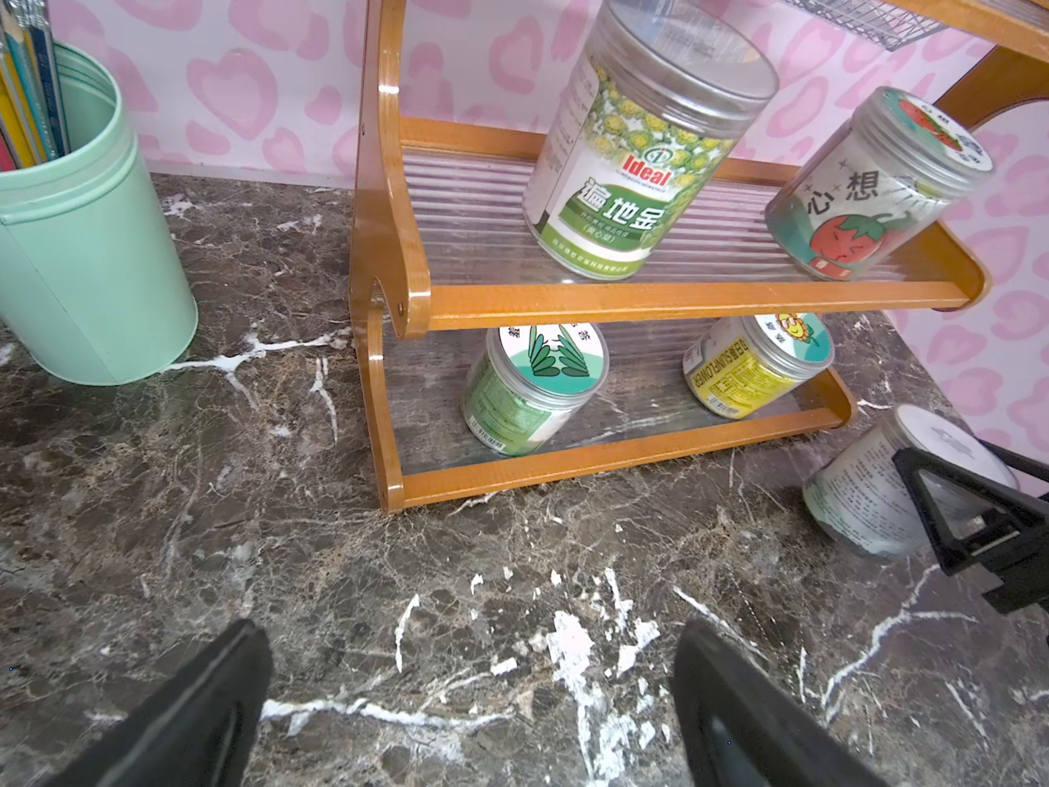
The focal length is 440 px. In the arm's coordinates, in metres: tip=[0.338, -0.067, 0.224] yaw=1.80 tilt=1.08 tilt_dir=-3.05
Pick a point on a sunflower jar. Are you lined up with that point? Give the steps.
Sunflower jar: pixel (672, 83)
Where the gripper would land, going straight down: (381, 686)
Error right in the picture ~ 0.072 m
Error up in the picture ~ 0.177 m
Picture right, in the arm's axes = (cos(yaw), sin(yaw)) = (cos(1.80), sin(1.80)) = (-0.227, 0.974)
Picture up, in the arm's axes = (-sin(yaw), cos(yaw)) = (-0.974, -0.227)
Move = error right * picture right + error up * picture up = 0.072 * (-0.227, 0.974) + 0.177 * (-0.974, -0.227) = (-0.189, 0.030) m
Target = tip + move = (0.338, -0.067) + (-0.189, 0.030) = (0.149, -0.037) m
Length of the move = sqrt((-0.189)**2 + 0.030**2) = 0.191 m
Lined up (within 0.02 m)? 0.191 >= 0.02, so no
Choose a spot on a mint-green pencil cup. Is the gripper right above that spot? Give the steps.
Mint-green pencil cup: pixel (56, 236)
Where the gripper would land, going straight down: (381, 686)
Error right in the picture ~ -0.182 m
Error up in the picture ~ 0.165 m
Picture right, in the arm's axes = (cos(yaw), sin(yaw)) = (cos(1.80), sin(1.80)) = (-0.227, 0.974)
Picture up, in the arm's axes = (-sin(yaw), cos(yaw)) = (-0.974, -0.227)
Move = error right * picture right + error up * picture up = -0.182 * (-0.227, 0.974) + 0.165 * (-0.974, -0.227) = (-0.119, -0.215) m
Target = tip + move = (0.338, -0.067) + (-0.119, -0.215) = (0.219, -0.282) m
Length of the move = sqrt((-0.119)**2 + (-0.215)**2) = 0.246 m
Lined up (within 0.02 m)? 0.246 >= 0.02, so no
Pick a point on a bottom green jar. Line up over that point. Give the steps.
Bottom green jar: pixel (541, 370)
Where the gripper would land, going straight down: (381, 686)
Error right in the picture ~ 0.074 m
Error up in the picture ~ 0.154 m
Picture right, in the arm's axes = (cos(yaw), sin(yaw)) = (cos(1.80), sin(1.80)) = (-0.227, 0.974)
Picture up, in the arm's axes = (-sin(yaw), cos(yaw)) = (-0.974, -0.227)
Move = error right * picture right + error up * picture up = 0.074 * (-0.227, 0.974) + 0.154 * (-0.974, -0.227) = (-0.167, 0.037) m
Target = tip + move = (0.338, -0.067) + (-0.167, 0.037) = (0.171, -0.030) m
Length of the move = sqrt((-0.167)**2 + 0.037**2) = 0.171 m
Lined up to begin with (within 0.02 m)? 0.171 >= 0.02, so no
